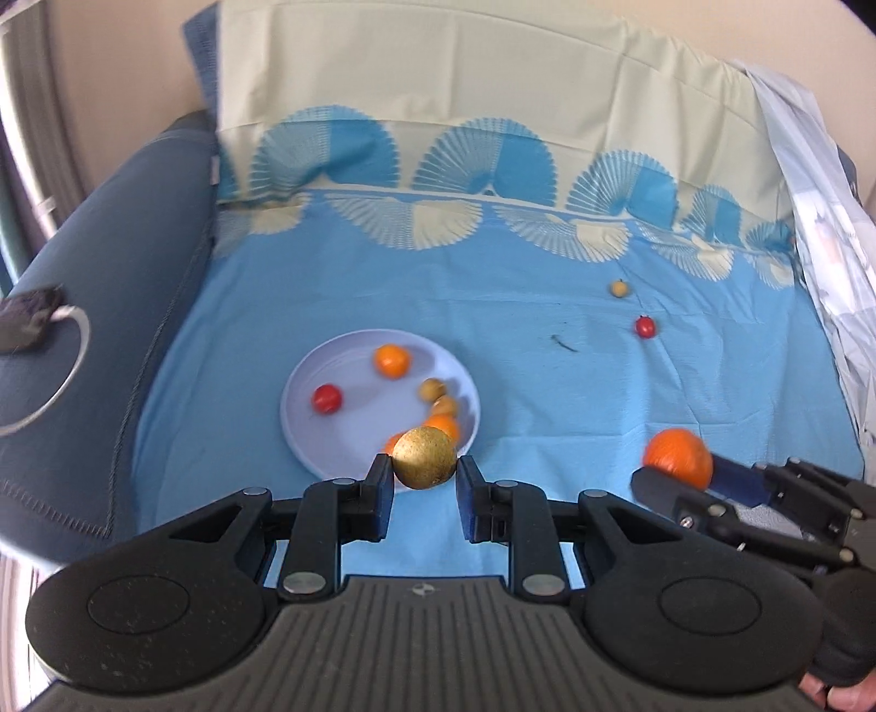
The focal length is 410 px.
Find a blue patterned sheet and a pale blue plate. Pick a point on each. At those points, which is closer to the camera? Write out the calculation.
Blue patterned sheet: pixel (548, 384), depth ~ 45.3 cm
Pale blue plate: pixel (307, 384), depth ~ 40.7 cm
Depths: 40.7 < 45.3
Closer: pale blue plate
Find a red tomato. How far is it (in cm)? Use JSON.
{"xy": [646, 327], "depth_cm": 51.4}
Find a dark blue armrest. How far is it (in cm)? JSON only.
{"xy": [99, 285], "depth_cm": 30.4}
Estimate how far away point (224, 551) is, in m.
0.065
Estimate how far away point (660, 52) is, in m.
0.502
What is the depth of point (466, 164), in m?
0.638
